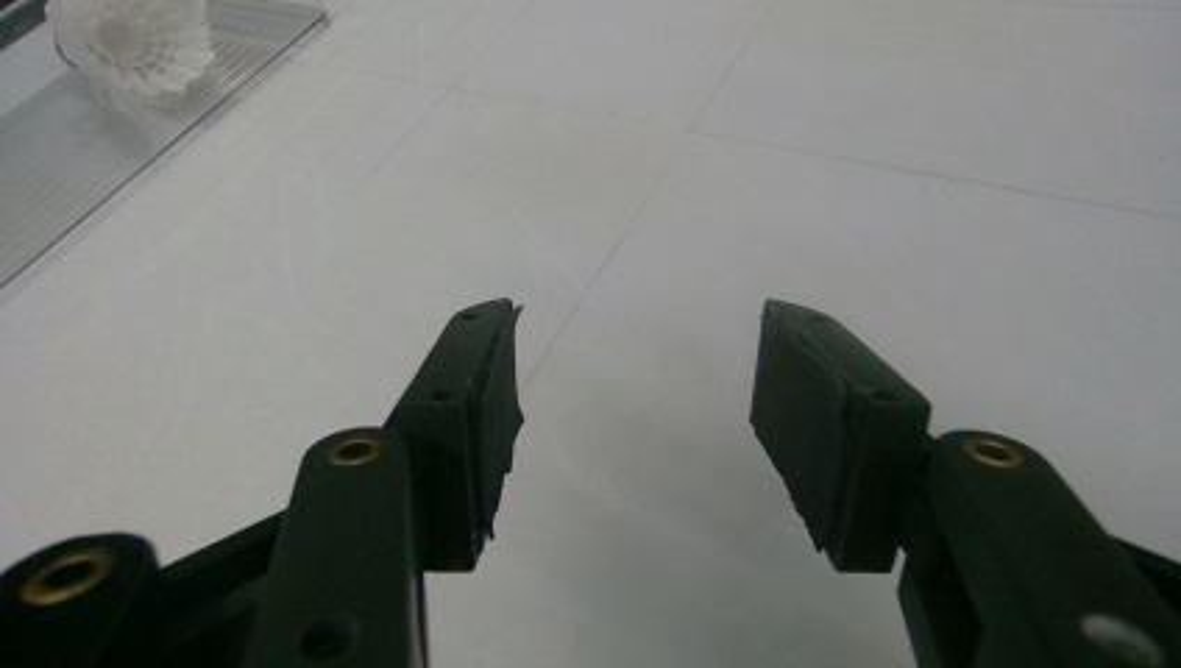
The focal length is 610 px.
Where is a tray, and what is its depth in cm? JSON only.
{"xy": [82, 154], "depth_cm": 31.5}
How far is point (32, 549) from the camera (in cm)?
18.6
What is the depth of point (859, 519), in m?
0.078
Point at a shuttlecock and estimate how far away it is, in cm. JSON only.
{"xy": [132, 43], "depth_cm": 31.1}
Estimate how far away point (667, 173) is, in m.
0.219
